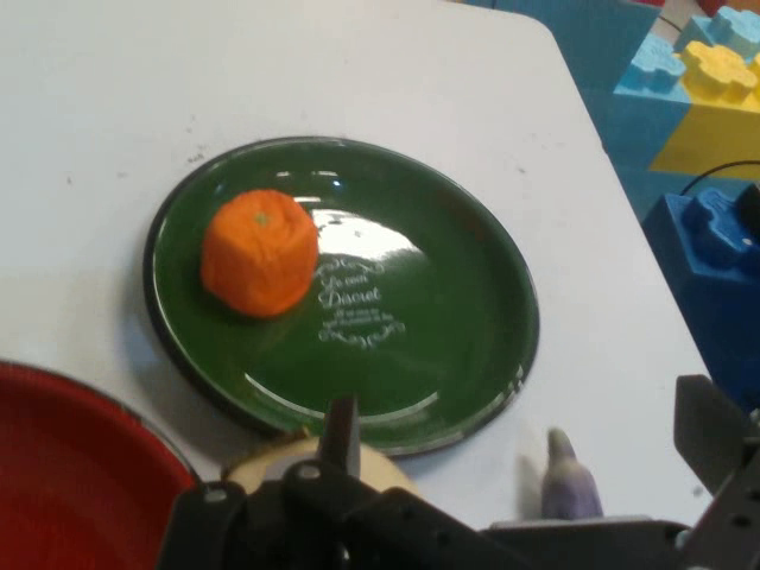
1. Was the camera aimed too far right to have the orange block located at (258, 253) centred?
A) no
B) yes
B
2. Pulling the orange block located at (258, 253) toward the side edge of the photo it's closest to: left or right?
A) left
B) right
A
